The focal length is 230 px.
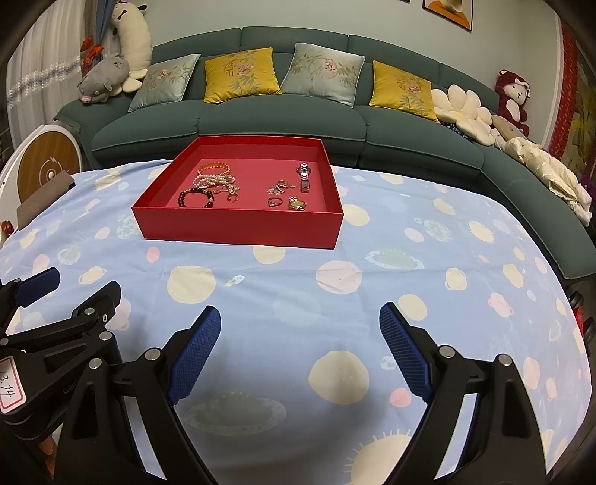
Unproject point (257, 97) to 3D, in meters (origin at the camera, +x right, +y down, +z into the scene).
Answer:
(-0.207, -0.727, 0.977)

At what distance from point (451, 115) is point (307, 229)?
4.467ft

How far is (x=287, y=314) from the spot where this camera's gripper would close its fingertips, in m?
0.072

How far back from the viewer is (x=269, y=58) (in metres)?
1.029

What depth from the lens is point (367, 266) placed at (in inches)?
9.51

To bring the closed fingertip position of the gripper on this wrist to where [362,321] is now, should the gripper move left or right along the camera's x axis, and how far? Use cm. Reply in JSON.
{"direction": "right", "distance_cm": 5.7}

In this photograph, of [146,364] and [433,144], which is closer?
[146,364]

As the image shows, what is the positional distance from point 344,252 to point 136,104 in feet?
4.997

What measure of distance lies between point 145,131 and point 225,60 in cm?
63.7

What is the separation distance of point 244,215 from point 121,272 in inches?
6.42

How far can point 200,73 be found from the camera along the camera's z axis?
1031mm

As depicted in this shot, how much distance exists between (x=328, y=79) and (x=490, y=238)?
44.10 inches

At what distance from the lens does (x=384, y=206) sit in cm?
33.2

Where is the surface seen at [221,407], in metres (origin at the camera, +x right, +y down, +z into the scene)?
(-0.056, 0.121, 0.129)

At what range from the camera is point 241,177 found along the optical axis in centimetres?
36.4

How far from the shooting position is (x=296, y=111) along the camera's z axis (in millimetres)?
840

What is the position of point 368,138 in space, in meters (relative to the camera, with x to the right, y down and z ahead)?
(0.289, -0.424, 0.844)

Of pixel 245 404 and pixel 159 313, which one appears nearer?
pixel 245 404

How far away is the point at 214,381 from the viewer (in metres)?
0.144

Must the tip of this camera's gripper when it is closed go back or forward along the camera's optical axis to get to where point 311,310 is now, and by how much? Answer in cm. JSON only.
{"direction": "forward", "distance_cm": 7.0}

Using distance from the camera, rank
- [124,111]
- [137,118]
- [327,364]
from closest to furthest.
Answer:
[327,364]
[137,118]
[124,111]

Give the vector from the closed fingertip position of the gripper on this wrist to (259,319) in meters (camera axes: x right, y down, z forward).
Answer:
(-0.034, 0.030, 0.060)

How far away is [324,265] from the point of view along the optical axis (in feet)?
0.787

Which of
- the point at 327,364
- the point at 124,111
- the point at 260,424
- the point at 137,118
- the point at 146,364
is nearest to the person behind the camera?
the point at 146,364

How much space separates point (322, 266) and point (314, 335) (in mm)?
78

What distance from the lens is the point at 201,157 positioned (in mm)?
407
